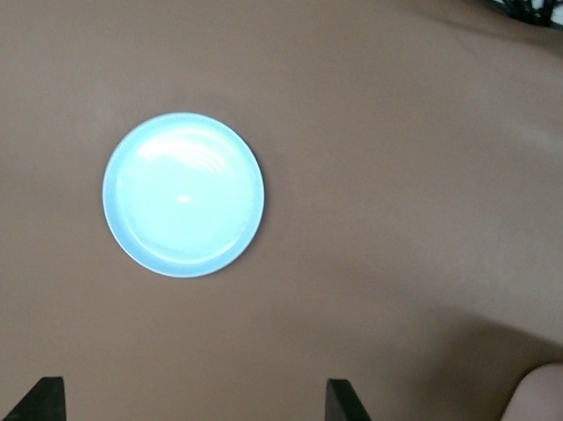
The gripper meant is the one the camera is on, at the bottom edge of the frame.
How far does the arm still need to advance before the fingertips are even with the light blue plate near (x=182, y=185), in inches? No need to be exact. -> 14 inches
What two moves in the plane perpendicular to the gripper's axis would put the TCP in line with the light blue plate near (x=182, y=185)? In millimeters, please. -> left 37 millimeters / up 90 millimeters
